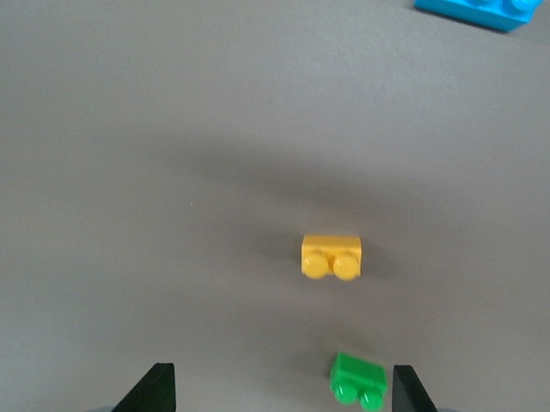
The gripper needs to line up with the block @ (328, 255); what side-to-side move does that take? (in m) Right: 0.030 m.
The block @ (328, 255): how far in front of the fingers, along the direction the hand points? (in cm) 22.3 cm.
